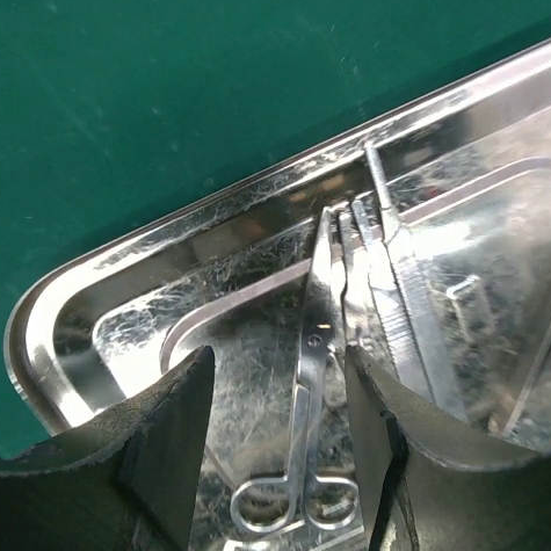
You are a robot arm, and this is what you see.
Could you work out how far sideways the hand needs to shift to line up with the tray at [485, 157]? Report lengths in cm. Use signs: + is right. 7.1
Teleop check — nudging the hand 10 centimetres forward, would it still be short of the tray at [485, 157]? no
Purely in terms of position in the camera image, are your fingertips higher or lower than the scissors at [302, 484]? higher
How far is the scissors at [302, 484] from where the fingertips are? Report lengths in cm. 7.0
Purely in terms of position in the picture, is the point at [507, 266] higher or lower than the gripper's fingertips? higher
